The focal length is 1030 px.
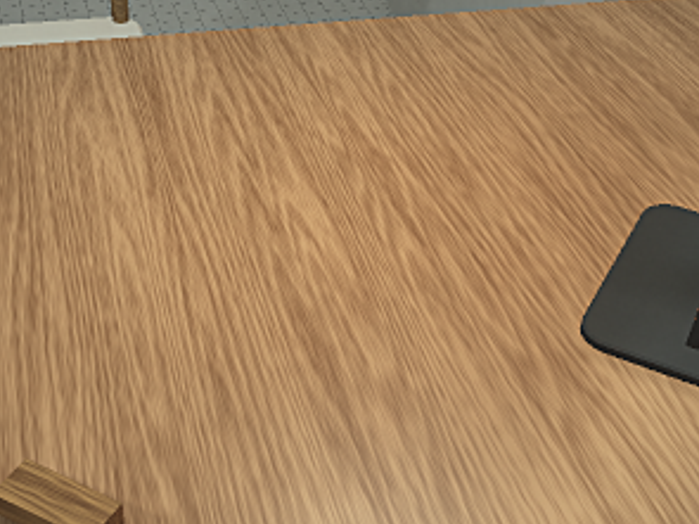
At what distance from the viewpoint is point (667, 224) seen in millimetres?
908

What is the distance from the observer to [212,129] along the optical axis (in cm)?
101.1

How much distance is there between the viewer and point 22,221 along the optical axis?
0.867 m

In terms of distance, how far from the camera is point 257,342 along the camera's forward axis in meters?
0.761

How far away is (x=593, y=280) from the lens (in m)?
0.851
